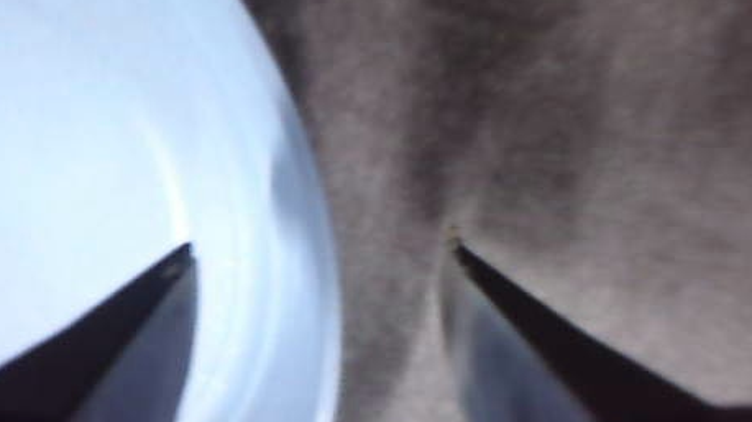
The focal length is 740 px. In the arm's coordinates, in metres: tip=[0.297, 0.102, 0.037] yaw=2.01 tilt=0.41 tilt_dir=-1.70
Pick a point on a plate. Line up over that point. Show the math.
Plate: at (38, 97)
Spot straight below the gripper: (372, 246)
Offset right in the picture ≈ -0.078 m
Offset up in the picture ≈ 0.027 m
Picture right, in the arm's axes = (cos(yaw), sin(yaw)) = (cos(2.01), sin(2.01)) = (-0.425, 0.905)
Picture up, in the arm's axes = (-sin(yaw), cos(yaw)) = (-0.905, -0.425)
Move = offset right × picture right + offset up × picture up = -0.078 × (-0.425, 0.905) + 0.027 × (-0.905, -0.425) = (0.009, -0.082) m
Goal = tip + move = (0.297, 0.102) + (0.009, -0.082) = (0.306, 0.020) m
Distance to move = √(0.009² + (-0.082)²) = 0.082 m
Lined up before moving (within 0.02 m)? 0.082 ≥ 0.02, so no
